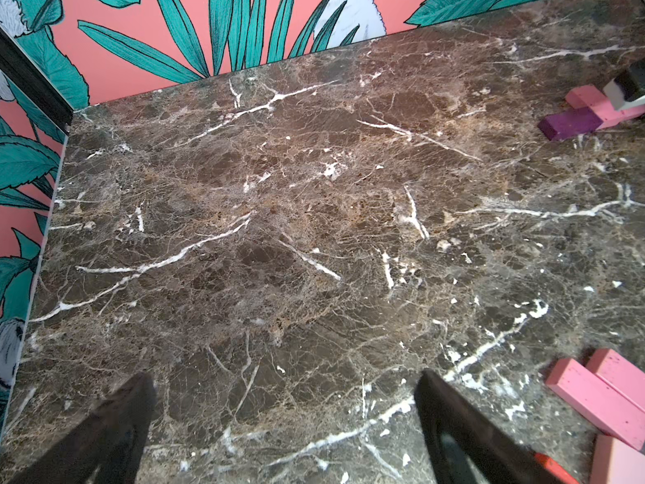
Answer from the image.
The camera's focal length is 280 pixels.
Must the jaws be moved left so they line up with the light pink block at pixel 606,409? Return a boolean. false
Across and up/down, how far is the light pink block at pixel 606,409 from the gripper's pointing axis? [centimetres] right 26.4 centimetres, then down 13.7 centimetres
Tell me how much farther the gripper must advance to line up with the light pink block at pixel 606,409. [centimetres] 7.7 centimetres
